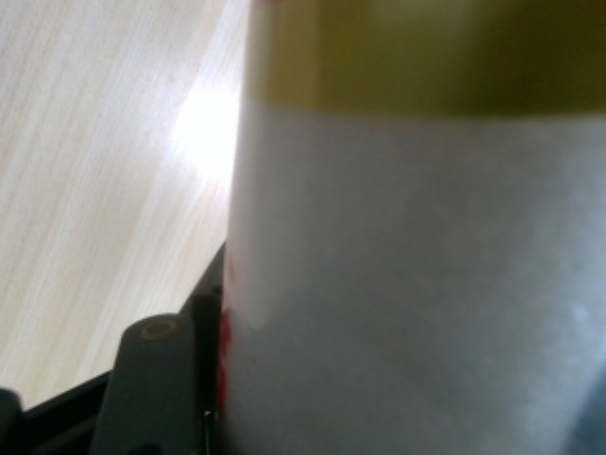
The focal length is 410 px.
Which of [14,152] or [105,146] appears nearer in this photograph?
[14,152]

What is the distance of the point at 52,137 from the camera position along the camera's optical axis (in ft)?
0.570

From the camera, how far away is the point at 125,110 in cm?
20.3

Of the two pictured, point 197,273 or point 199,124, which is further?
point 197,273

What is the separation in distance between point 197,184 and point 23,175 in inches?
4.87

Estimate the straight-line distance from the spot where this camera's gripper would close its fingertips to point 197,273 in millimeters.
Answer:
248

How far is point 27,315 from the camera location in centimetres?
19.8

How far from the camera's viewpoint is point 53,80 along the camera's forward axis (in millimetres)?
165

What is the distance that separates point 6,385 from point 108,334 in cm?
6.2

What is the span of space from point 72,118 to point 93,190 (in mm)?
39

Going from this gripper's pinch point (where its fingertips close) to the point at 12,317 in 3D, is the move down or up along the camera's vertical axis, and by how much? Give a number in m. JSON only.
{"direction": "down", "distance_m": 0.034}

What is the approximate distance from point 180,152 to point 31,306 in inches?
4.45

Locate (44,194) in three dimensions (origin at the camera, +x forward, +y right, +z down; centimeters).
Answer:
(18.0, -11.0, -1.4)

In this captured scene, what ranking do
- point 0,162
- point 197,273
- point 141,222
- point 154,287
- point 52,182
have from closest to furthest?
point 0,162 < point 52,182 < point 141,222 < point 154,287 < point 197,273

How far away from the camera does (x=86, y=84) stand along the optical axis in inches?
7.01

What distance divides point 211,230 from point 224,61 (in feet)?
0.425

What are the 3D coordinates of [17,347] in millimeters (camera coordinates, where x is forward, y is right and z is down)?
(201, -135, 57)

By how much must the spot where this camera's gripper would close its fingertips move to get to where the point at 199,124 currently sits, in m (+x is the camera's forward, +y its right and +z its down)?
(0.150, -0.079, -0.071)

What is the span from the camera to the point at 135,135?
0.215m

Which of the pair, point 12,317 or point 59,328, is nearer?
point 12,317

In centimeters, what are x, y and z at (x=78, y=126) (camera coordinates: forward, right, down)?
(18.2, -9.7, -4.4)

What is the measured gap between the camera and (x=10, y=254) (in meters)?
0.177

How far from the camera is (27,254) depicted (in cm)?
18.5

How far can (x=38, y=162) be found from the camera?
17.2 cm

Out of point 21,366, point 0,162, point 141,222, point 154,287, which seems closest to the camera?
point 0,162

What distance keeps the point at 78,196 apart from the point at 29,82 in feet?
0.187
